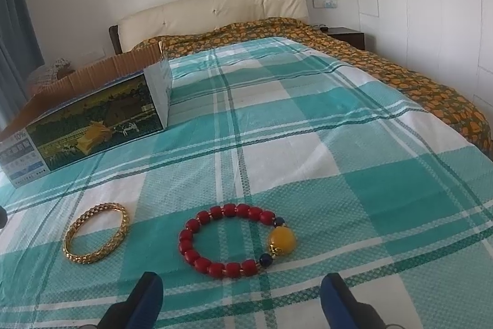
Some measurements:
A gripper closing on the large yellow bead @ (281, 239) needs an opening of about 17mm.
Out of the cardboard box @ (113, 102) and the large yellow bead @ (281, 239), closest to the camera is the large yellow bead.
